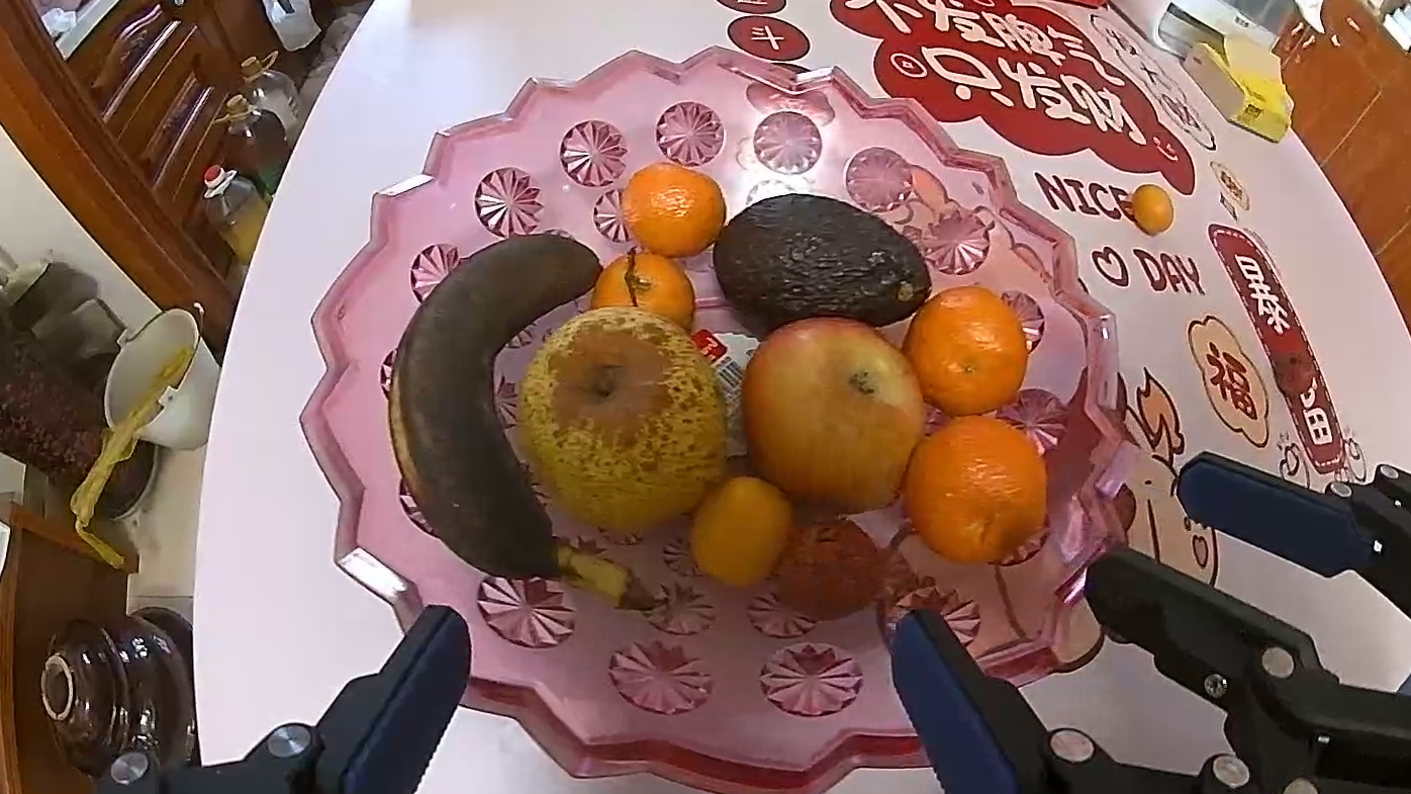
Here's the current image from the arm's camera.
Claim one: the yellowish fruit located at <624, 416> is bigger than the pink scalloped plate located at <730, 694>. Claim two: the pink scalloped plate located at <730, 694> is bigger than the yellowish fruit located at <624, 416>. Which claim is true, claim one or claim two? Claim two.
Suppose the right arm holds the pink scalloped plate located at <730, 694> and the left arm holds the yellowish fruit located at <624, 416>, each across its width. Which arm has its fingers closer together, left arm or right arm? Left arm.
